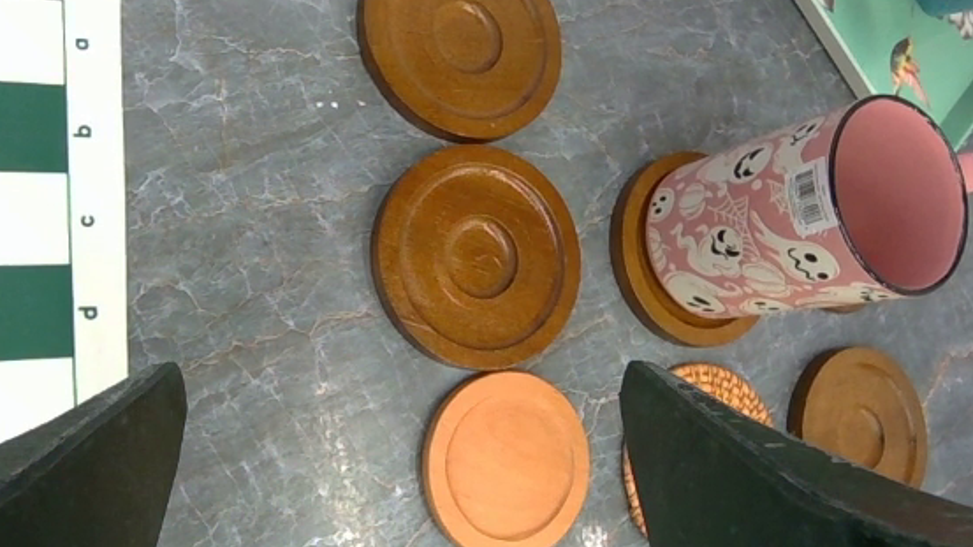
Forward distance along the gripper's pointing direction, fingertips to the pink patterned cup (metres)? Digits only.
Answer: 0.135
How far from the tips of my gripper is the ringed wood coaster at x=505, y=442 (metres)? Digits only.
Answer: 0.227
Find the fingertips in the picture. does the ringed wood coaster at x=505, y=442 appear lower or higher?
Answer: lower
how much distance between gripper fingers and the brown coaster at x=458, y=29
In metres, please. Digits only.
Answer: 0.276
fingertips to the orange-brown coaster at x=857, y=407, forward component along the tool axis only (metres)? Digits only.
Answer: 0.153
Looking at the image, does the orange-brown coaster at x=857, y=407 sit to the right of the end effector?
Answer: yes
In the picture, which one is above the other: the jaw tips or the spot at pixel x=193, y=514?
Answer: the jaw tips
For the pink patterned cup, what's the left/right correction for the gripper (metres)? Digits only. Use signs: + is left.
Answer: -0.165
